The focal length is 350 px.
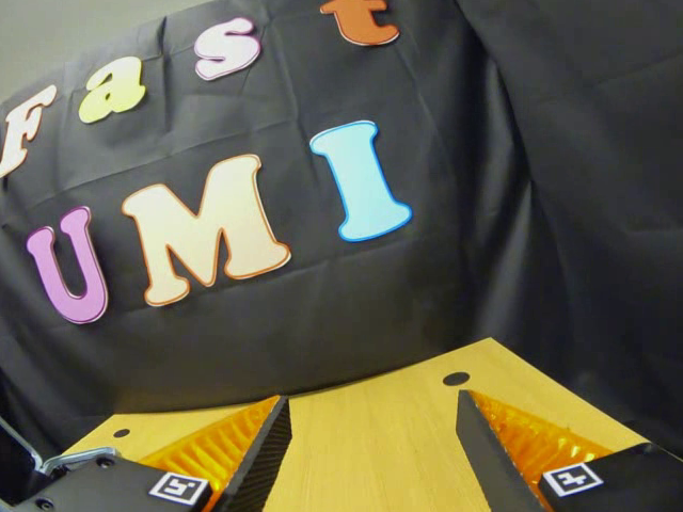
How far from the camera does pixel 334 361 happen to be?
748mm

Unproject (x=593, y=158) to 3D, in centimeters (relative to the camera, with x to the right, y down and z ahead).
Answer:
(54.5, -24.4, 56.8)

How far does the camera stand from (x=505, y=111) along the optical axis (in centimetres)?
75.9

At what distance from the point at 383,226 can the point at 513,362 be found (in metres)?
0.429

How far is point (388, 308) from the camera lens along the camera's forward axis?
2.419 ft

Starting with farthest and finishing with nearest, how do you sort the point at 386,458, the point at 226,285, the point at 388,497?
the point at 226,285 → the point at 386,458 → the point at 388,497

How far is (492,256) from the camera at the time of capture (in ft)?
2.466

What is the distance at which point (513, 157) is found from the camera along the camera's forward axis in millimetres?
752

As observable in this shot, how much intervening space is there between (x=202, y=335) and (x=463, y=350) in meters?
0.612

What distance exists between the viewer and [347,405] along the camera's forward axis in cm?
65.6

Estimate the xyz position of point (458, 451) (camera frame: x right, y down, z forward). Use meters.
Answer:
(0.166, 0.330, 0.407)

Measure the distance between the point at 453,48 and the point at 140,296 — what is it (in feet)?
3.675

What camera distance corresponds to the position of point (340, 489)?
0.399m

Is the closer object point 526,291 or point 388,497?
point 388,497

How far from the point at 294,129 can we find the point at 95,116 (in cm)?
64.9

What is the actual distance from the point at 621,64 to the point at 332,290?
84.4 centimetres

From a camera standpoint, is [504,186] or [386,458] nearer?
[386,458]

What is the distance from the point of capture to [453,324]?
75.4cm

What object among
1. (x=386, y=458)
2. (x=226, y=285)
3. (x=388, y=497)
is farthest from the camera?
(x=226, y=285)

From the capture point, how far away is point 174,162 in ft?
2.430

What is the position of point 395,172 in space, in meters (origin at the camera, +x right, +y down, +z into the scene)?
(0.120, -0.215, 0.743)

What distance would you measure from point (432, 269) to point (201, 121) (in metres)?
0.701
